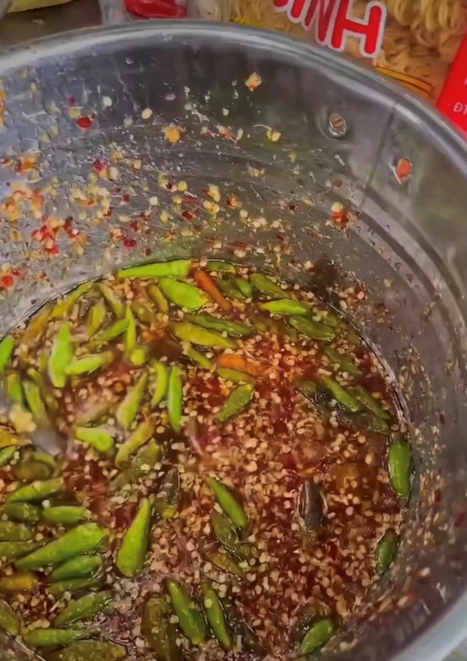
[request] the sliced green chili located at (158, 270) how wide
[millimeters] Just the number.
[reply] 9
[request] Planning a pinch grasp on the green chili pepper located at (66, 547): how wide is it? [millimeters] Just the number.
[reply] 12
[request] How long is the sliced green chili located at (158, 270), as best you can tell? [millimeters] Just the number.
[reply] 44
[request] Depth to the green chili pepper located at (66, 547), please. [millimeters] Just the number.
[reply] 600
